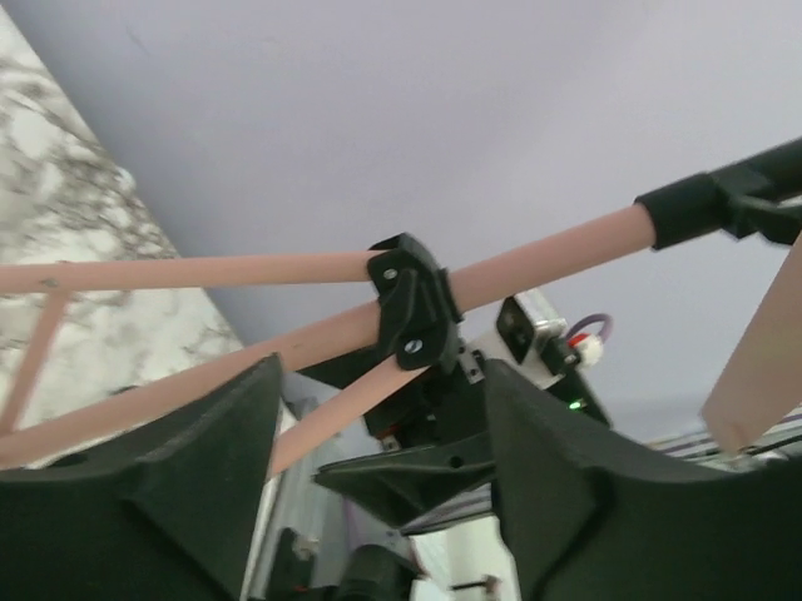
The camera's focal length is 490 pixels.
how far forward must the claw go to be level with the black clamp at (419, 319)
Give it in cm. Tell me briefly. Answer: About 4.4 centimetres along the axis.
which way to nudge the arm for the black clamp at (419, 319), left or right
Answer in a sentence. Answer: I'm going with right.
